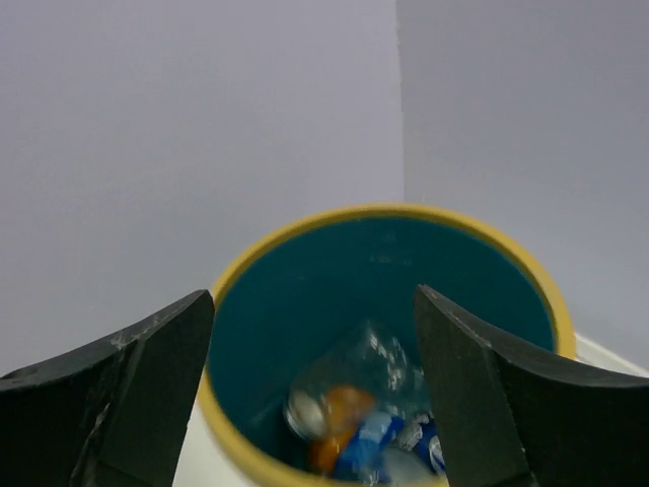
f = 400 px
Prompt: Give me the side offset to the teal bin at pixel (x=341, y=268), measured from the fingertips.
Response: 20 mm right

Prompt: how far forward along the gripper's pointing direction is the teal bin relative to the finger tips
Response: 150 mm

